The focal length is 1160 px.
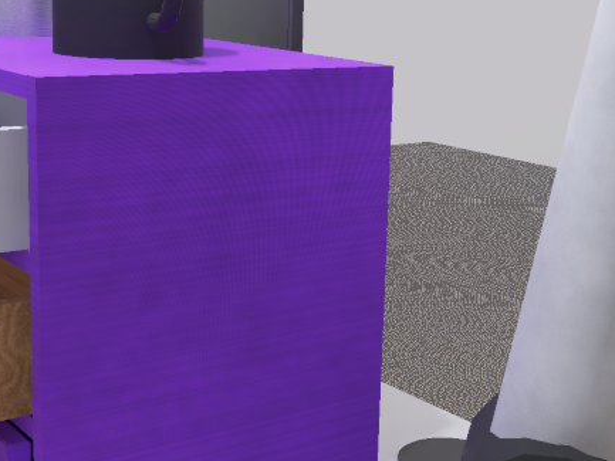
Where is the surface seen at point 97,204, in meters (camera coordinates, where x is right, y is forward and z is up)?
(-0.104, 0.579, 0.013)

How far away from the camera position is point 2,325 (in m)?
0.584

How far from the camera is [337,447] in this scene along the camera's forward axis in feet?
2.307

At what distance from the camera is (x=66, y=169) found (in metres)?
0.566

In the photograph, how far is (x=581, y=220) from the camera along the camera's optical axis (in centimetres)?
59.4

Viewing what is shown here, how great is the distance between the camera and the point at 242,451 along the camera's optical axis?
2.173 feet

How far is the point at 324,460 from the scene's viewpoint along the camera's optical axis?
69.9cm

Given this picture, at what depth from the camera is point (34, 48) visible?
71.0 cm

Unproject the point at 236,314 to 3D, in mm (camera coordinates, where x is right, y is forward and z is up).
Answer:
(-39, 641, -46)

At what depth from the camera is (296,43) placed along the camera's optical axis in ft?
2.621

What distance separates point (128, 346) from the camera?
0.606 m
